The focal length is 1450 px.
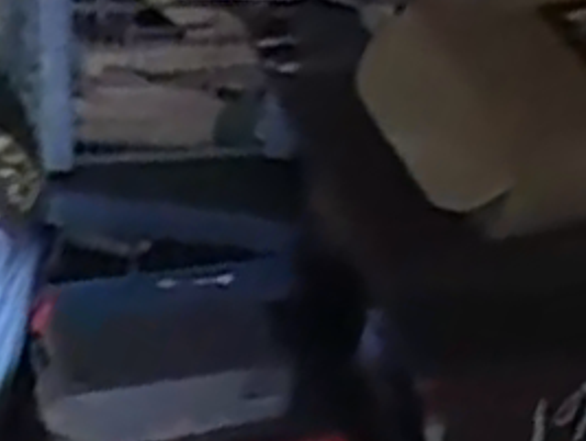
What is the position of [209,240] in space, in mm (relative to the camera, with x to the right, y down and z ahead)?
(-88, 21, 1529)

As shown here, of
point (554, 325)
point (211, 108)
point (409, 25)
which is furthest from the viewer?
point (211, 108)

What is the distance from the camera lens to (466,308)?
96.1 centimetres

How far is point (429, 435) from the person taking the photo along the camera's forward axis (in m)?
1.476

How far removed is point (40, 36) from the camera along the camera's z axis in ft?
4.888

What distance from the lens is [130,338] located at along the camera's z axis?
145.6cm

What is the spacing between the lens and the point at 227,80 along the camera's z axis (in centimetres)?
149.8

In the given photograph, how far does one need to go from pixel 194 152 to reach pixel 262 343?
210 mm

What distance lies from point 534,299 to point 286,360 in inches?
22.82

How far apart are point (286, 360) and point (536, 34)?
1.822 feet

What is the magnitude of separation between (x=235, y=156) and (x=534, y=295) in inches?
23.56

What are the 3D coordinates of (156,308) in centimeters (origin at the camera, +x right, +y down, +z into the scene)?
(-13.9, 9.0, 147.8)

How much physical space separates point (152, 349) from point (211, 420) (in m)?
0.095

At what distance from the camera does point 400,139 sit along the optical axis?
1.009 m

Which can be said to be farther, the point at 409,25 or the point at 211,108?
the point at 211,108

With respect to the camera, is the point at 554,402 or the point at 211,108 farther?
the point at 211,108

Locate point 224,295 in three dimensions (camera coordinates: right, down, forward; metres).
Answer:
(-0.071, 0.078, 1.508)

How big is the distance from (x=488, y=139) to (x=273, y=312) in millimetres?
556

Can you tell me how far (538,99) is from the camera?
39.97 inches

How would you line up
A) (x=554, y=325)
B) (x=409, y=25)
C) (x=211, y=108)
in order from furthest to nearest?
(x=211, y=108), (x=409, y=25), (x=554, y=325)

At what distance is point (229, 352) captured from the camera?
148.3cm

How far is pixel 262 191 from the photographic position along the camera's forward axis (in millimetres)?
1533

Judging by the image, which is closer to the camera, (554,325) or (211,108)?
(554,325)
